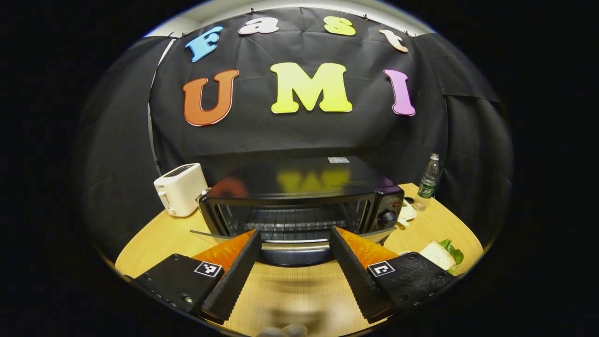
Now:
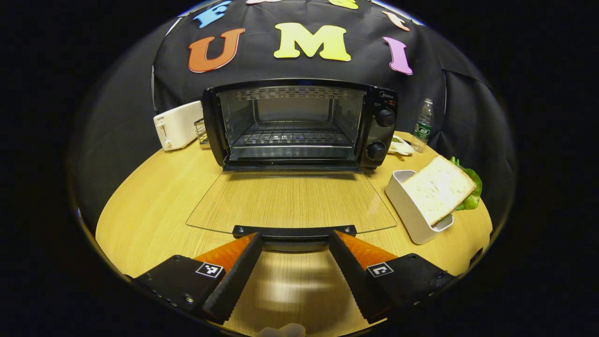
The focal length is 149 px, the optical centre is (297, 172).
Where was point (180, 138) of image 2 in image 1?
[183, 207]
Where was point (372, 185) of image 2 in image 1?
hidden
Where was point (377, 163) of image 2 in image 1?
hidden
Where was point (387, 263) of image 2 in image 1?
on the gripper
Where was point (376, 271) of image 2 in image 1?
on the gripper
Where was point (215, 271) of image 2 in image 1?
on the gripper
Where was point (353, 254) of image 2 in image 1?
on the gripper
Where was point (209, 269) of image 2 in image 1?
on the gripper
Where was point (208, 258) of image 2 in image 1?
on the gripper
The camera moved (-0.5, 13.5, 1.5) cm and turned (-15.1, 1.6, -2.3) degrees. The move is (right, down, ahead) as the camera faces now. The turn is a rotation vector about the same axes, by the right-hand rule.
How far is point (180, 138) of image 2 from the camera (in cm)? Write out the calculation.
Match in image 1: (183, 207)
Lens distortion: too large to triangulate
Depth: about 35.5 cm
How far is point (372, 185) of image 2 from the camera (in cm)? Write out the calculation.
Match in image 1: hidden, so can't triangulate
Depth: about 24.9 cm
